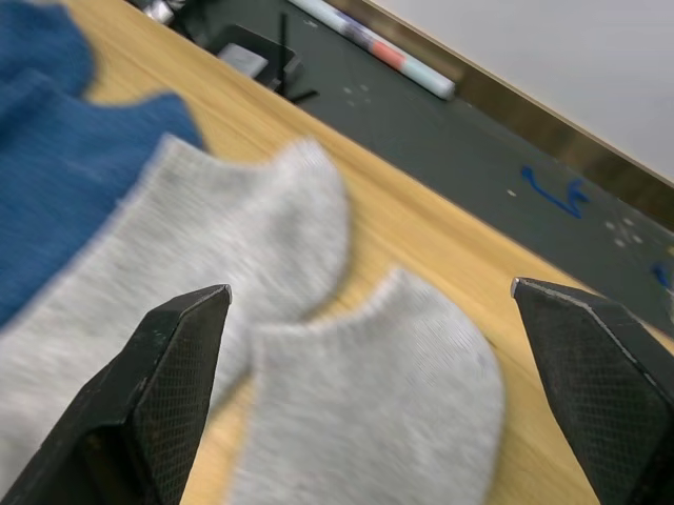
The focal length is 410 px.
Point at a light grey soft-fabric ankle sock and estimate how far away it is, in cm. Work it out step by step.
Location: (377, 409)
Opposite edges: (256, 387), (502, 387)
Size in pixels = 502 − 256 = 246 px
Real size ≈ 10.3 cm
Depth = focal length × real size ÷ size in pixels = 410 × 10.3 ÷ 246 = 17.2 cm
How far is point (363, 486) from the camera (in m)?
0.154
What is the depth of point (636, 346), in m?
0.065
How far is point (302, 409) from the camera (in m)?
0.164
